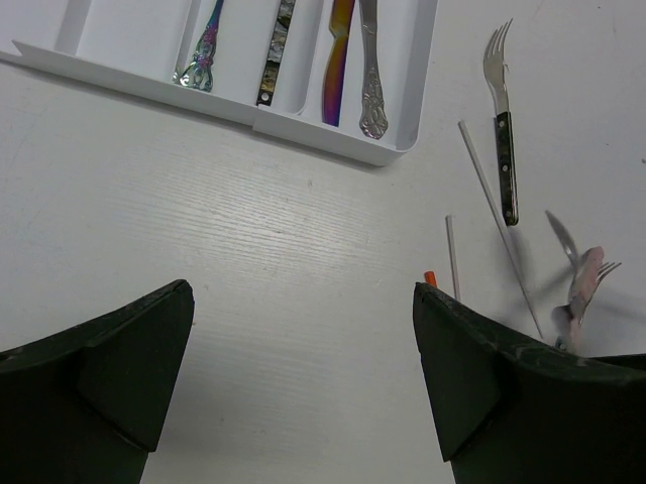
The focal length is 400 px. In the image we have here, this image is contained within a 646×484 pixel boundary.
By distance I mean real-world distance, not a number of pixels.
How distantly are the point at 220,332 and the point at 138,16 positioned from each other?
0.872 ft

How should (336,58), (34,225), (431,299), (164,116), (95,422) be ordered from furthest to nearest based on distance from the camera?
(336,58) → (164,116) → (34,225) → (431,299) → (95,422)

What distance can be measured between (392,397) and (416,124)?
0.790 ft

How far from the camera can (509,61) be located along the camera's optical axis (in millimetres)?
422

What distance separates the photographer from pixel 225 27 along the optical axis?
1.109 feet

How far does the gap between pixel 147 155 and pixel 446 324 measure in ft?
0.93

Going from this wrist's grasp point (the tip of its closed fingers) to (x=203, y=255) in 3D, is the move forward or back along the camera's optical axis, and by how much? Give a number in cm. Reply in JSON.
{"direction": "forward", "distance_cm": 17.0}

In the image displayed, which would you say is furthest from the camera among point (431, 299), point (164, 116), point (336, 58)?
point (336, 58)

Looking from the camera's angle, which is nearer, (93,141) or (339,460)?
(93,141)

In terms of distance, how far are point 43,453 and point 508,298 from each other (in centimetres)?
40.0

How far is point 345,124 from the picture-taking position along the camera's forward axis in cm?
36.0

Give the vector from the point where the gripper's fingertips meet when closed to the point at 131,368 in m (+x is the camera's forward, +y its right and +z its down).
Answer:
(-0.047, -0.042, 0.015)

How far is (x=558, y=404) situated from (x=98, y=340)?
91 mm

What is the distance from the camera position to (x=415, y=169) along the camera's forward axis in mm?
378

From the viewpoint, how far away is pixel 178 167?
321 millimetres

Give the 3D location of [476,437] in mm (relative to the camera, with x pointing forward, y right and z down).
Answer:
(90, 37, 44)

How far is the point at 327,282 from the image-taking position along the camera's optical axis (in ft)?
1.13

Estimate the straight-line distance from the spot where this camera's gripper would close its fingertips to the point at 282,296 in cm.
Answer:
18.6

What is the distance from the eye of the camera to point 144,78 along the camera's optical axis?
28.7 cm

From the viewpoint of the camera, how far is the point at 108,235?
302 millimetres

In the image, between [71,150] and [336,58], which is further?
[336,58]

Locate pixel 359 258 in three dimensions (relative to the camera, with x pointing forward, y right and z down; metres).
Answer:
(0.354, 0.040, 0.011)

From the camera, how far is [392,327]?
0.35 metres

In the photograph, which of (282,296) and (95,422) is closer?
(95,422)

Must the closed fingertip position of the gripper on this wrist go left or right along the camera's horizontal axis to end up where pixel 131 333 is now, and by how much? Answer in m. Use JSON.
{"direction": "left", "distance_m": 0.042}

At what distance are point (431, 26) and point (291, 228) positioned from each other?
0.23 m

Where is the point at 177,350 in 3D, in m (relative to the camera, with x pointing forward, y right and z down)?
(0.134, -0.047, 0.036)
